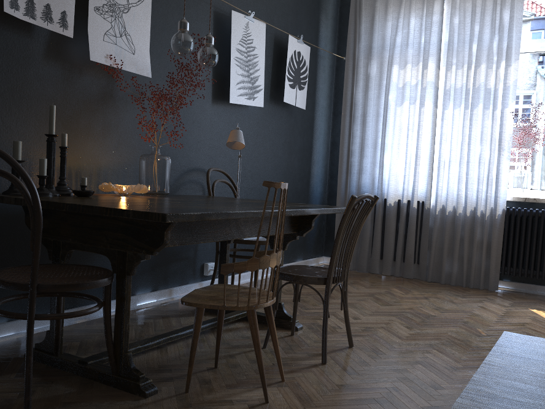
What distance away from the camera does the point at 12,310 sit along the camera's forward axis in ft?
8.93

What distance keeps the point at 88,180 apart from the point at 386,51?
335 cm

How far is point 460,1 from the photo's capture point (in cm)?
483

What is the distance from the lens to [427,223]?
5015mm

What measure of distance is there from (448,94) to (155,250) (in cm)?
368

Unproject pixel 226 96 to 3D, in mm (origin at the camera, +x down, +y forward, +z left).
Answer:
(-810, 4114, 348)

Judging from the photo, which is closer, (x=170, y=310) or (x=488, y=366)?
(x=488, y=366)

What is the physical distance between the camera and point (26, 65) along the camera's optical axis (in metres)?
2.70

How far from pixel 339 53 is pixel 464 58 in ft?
4.38

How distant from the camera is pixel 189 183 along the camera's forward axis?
151 inches

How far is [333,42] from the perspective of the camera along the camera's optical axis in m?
5.63

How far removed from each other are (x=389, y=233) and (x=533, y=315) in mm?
1627

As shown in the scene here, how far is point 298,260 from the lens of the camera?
17.5 feet

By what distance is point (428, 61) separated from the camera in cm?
506

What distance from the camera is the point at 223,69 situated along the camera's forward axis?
4.06 meters

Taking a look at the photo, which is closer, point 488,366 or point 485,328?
point 488,366

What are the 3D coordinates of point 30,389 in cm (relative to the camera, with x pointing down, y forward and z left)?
(63, 186, 82)

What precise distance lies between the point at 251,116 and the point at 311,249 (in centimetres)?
171

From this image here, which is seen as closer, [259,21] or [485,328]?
[485,328]

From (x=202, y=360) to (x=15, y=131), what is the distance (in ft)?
4.68

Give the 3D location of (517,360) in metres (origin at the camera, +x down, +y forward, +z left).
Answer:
(0.80, 2.78, -1.27)

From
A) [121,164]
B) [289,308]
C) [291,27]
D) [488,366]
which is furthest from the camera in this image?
[291,27]

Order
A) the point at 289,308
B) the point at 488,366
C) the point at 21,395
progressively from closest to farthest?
the point at 21,395 < the point at 488,366 < the point at 289,308
